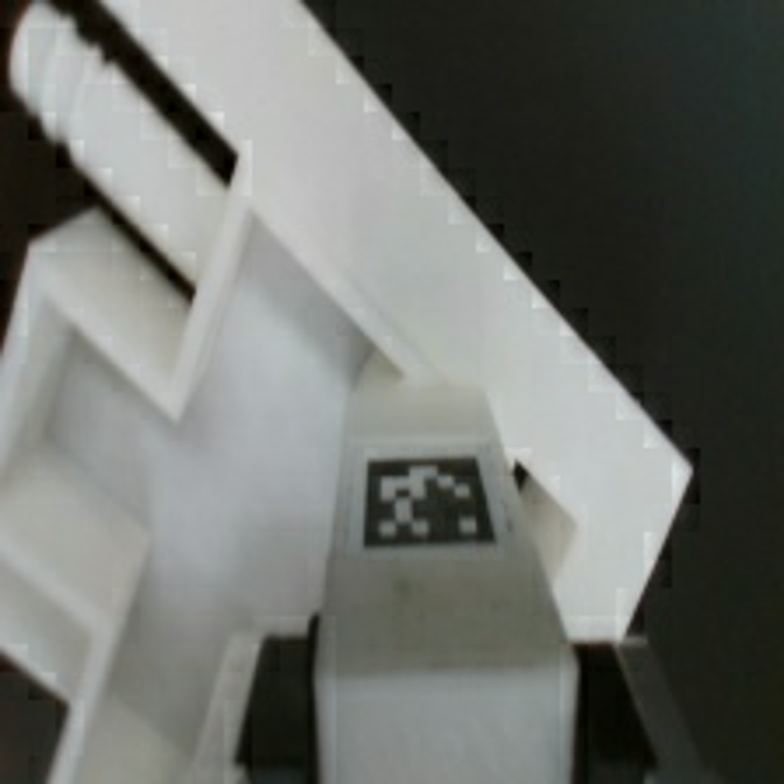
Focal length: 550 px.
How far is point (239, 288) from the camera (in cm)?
14.5
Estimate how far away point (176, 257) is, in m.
0.13
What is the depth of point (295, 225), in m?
0.12
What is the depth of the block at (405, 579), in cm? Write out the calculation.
Real span ≈ 2.8 cm
Opposite edges: (330, 579), (544, 579)
Span in the image = 544 - 330 = 214 px
Depth = focal length × real span / span in the image = 550 × 2.8 / 214 = 7.2 cm
